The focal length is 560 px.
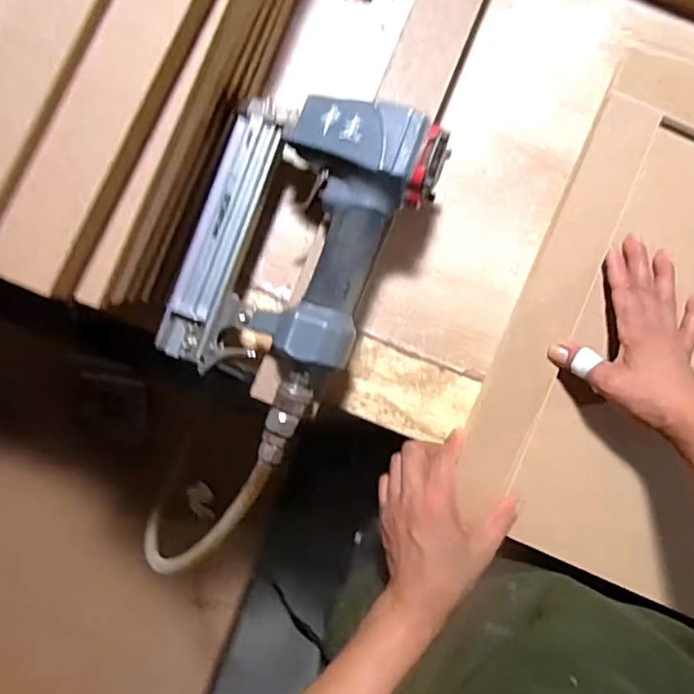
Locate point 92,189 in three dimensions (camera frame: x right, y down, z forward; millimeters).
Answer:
(-149, -94, 334)

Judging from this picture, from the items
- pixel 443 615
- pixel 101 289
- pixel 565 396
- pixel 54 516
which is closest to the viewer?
pixel 101 289

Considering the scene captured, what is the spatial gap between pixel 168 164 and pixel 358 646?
353 mm

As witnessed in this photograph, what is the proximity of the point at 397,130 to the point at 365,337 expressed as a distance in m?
0.175

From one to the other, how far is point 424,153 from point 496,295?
151 millimetres

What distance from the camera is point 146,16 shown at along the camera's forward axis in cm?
32.8

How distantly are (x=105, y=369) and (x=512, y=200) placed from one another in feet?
3.481

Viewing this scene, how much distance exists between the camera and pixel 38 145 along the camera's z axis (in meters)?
0.329

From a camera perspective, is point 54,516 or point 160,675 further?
point 160,675

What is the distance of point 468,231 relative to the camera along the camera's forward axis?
0.470 m

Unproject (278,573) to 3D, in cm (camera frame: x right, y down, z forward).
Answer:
(-14.4, 48.2, 126.7)

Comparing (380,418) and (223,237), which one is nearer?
(223,237)

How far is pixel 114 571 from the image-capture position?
1.492 metres

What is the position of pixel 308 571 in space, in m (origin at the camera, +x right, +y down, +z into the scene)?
(-0.079, 0.482, 1.274)

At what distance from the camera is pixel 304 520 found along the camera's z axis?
128.2 centimetres

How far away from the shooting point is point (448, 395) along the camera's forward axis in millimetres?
481

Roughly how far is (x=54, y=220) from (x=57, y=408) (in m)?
1.034

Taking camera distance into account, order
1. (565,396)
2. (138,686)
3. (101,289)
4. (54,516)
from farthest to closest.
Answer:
(138,686) > (54,516) > (565,396) > (101,289)

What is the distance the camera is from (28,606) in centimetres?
138.6

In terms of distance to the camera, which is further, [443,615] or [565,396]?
[565,396]

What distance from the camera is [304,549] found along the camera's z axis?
127.8 centimetres

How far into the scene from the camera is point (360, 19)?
1.554 ft

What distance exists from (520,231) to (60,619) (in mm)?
1488
